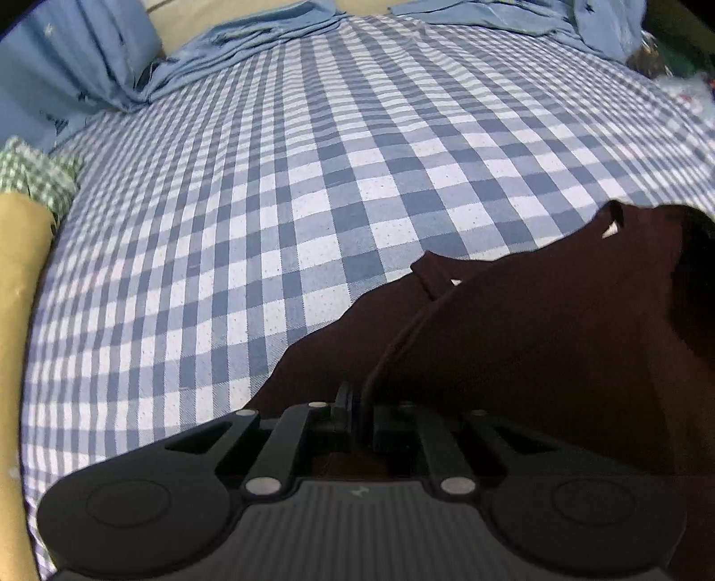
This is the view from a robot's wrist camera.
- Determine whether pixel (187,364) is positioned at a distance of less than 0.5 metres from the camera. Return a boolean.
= True
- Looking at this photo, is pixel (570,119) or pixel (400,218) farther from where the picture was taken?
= pixel (570,119)
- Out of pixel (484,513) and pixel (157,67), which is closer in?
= pixel (484,513)
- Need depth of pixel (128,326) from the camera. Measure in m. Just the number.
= 0.242
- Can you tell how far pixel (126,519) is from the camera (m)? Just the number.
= 0.040
